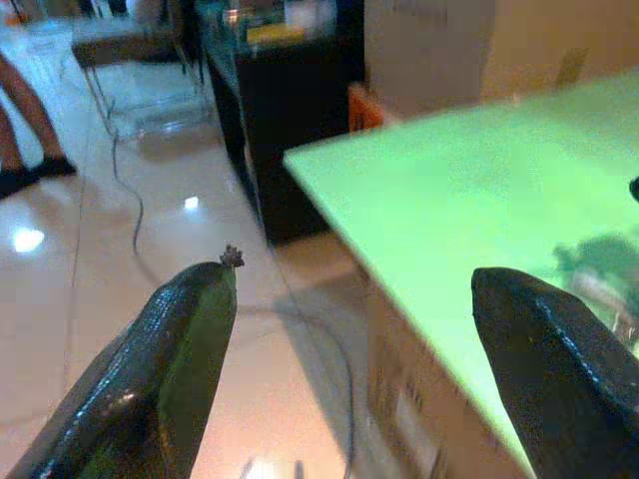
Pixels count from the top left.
1. Of the two, the spot at pixel (433,205) and the spot at pixel (502,302), which is closest to the camera?
the spot at pixel (502,302)
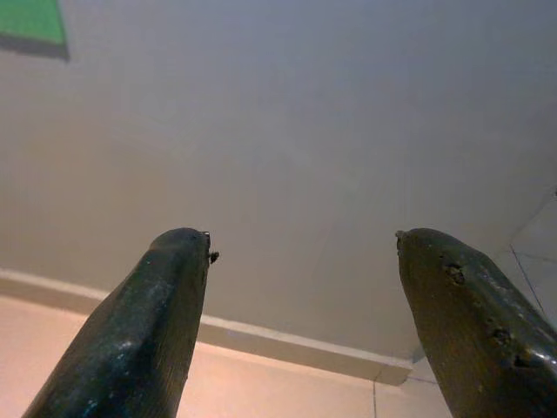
2. Of the two, the spot at pixel (229,124) and the spot at pixel (411,16), which is closest to the camera?
the spot at pixel (411,16)
